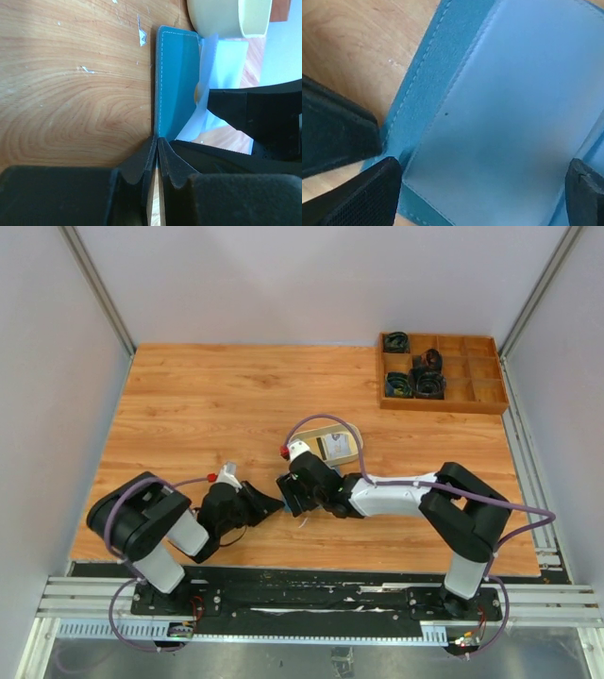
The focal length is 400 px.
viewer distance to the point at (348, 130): 148 millimetres
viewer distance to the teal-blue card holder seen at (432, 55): 153 millimetres
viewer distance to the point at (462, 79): 147 millimetres
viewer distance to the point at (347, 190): 113 millimetres
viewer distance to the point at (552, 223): 142 millimetres
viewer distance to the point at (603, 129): 137 millimetres
